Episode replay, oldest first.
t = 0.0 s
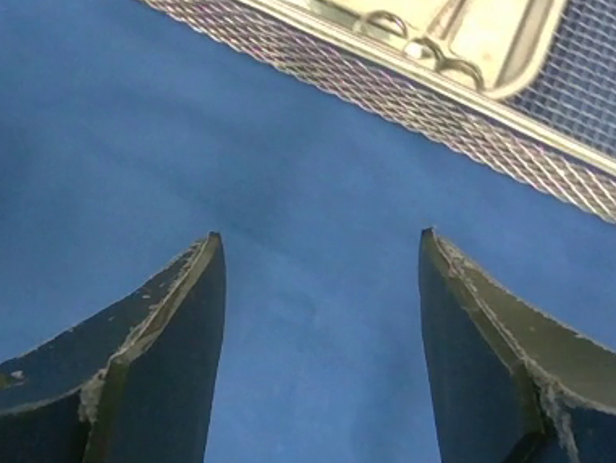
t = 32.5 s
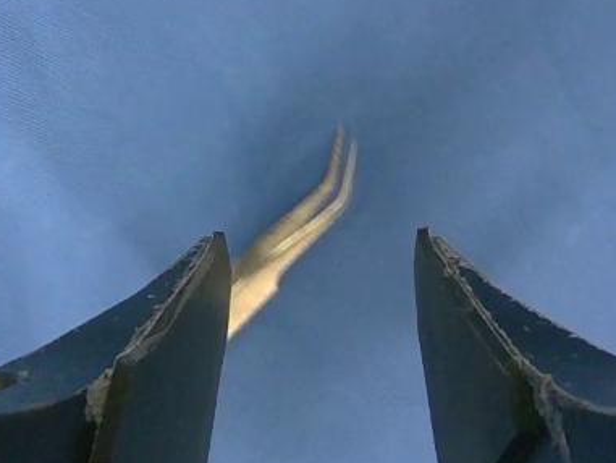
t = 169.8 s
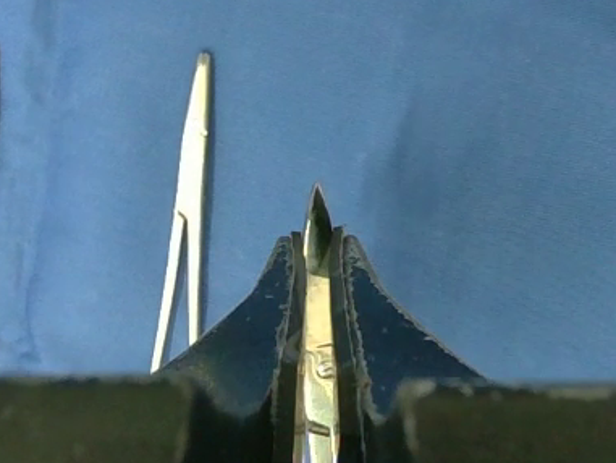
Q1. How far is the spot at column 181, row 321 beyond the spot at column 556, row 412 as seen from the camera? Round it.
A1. 17 centimetres

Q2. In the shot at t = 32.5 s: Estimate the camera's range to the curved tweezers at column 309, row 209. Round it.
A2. 17 centimetres

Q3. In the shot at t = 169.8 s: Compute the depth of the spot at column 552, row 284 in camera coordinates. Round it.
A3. 19 centimetres

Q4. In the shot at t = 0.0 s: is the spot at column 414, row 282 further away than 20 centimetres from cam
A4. yes

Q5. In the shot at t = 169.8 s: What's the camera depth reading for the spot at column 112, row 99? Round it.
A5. 19 centimetres

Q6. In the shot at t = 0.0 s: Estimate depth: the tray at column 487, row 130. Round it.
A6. 25 centimetres

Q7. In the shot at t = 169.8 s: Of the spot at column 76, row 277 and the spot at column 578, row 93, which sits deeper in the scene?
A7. the spot at column 76, row 277

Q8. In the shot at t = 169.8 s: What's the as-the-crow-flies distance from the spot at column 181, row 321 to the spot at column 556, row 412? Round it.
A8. 18 centimetres

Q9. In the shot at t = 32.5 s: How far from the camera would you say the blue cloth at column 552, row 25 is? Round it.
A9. 17 centimetres

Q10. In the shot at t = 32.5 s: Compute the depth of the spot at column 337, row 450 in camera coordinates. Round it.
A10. 19 centimetres

